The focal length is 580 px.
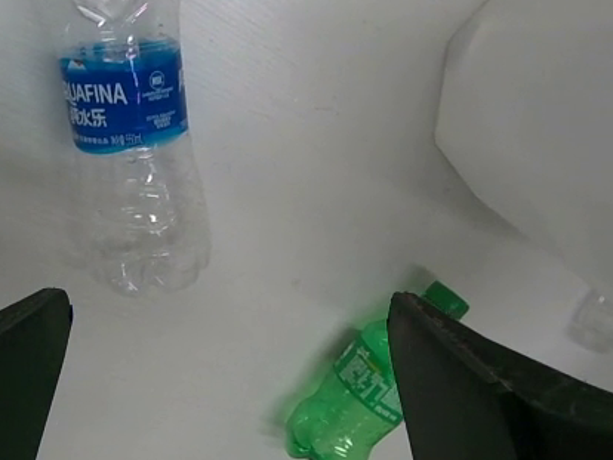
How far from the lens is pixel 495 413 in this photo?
0.086 meters

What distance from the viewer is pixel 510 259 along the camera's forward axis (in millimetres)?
466

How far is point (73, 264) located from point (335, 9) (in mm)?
211

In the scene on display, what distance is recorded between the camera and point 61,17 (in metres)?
0.276

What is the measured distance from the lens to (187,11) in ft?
0.995

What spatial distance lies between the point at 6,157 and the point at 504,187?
0.889 ft

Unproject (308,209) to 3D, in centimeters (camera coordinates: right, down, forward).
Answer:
(0.1, -1.3, 37.9)

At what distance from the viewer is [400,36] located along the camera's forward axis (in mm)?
356

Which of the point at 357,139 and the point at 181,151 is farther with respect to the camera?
the point at 357,139

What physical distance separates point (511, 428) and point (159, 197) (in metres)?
0.223

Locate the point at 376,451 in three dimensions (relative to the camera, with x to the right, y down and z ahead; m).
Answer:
(0.059, 0.189, 0.499)

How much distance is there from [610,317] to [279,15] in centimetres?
41.0

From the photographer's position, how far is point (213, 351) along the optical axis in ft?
1.296

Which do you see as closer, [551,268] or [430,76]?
[430,76]

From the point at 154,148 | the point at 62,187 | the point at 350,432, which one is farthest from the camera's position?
the point at 350,432

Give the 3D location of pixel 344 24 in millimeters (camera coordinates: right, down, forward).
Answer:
(21, -118, 339)

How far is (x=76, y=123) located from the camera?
0.853 feet

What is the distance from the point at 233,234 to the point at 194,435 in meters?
0.162

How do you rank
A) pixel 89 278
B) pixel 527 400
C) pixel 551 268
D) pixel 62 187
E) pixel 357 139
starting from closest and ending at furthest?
pixel 527 400 < pixel 62 187 < pixel 89 278 < pixel 357 139 < pixel 551 268

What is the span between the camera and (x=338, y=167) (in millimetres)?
376

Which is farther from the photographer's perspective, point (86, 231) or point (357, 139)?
point (357, 139)

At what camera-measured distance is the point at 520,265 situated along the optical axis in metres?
0.473

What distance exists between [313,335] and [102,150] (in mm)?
221
